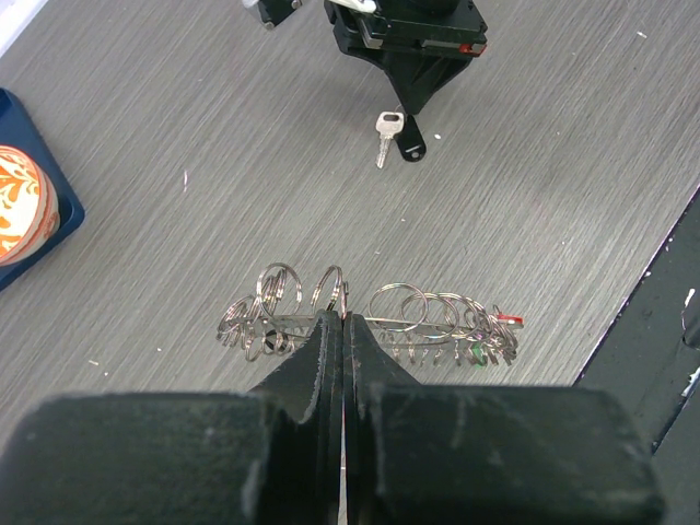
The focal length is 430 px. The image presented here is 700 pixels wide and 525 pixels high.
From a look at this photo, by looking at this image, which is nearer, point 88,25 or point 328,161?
point 328,161

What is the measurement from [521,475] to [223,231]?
381 mm

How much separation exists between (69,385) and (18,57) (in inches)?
15.32

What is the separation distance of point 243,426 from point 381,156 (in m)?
0.357

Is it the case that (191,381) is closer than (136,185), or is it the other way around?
(191,381)

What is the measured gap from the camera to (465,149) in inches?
14.08

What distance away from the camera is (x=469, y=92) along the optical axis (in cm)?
36.9

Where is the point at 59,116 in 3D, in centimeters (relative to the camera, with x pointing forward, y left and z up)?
(46.0, 31.6, 16.1)

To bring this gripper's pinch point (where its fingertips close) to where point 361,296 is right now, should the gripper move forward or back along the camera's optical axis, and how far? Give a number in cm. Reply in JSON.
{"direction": "forward", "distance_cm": 19.8}

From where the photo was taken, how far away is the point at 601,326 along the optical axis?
30.6cm

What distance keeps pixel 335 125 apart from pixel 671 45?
0.280 metres

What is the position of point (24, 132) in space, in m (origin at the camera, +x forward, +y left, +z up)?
(0.456, 0.351, 0.142)

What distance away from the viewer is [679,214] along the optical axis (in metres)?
0.313

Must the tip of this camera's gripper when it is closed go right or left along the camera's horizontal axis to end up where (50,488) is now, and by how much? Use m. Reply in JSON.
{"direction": "left", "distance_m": 0.018}

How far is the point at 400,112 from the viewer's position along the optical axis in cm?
37.5

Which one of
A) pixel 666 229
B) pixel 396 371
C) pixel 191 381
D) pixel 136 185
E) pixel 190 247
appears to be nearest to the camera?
pixel 396 371

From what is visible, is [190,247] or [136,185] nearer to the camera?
[190,247]

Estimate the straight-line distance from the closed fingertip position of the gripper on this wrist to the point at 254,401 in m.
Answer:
0.116

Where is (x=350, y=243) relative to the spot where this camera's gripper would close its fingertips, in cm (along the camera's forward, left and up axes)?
(21.0, -0.3, 3.6)

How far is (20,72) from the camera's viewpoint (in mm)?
487

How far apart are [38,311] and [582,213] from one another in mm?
491

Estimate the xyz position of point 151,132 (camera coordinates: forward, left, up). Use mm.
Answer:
(429, 201, 133)

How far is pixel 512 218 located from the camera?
1.105ft

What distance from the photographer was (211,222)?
39.2 cm

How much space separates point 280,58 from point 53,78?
271mm

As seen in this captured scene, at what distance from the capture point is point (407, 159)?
36.4 cm

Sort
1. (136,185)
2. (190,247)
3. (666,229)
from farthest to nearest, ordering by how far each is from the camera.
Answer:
(136,185), (190,247), (666,229)
